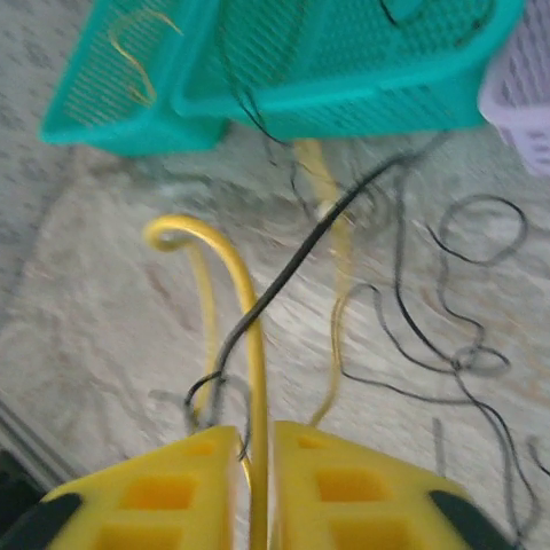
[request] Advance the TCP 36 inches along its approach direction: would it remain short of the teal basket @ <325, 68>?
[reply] no
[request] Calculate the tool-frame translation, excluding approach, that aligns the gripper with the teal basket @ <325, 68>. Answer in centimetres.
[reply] Shift 7.2 centimetres right and 7.0 centimetres up.
